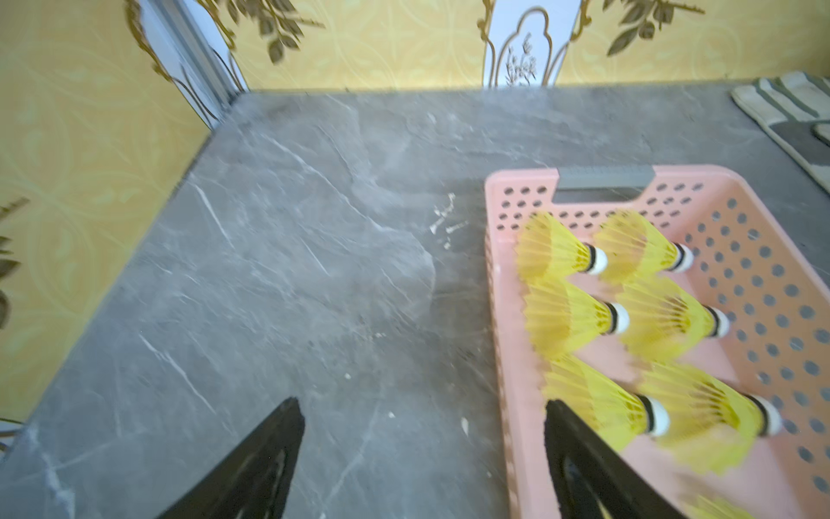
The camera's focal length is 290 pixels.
depth at the yellow-green shuttlecock seen at [641, 253] = 10.0 inches.
sideways alignment to the yellow-green shuttlecock seen at [641, 253] = Right: 7.7 inches.
